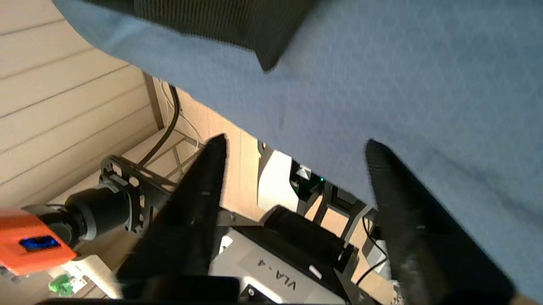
what depth is the spot at pixel (242, 90) at
I need it in cm.
Answer:
roughly 22.6 cm
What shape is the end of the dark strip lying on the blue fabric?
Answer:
It narrows to a blunt, angled point.
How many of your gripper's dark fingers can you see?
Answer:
Two
camera to the spot near (238, 25) distance pls
I need it in cm.
Answer:
roughly 16.0 cm
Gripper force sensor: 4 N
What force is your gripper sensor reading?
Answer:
My gripper force sensor is reading 4 N.
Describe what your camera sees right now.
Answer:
Blue textured fabric with a dark strip on it fills the upper right of the view, and my two dark gripper fingers reach in from below. Beyond them are black mechanical parts, cables and a device with an orange part, with a wood-toned surface and pale panelled boards behind.
depth from camera for the spot at pixel (132, 103)
I need it in cm.
Answer:
roughly 148.1 cm
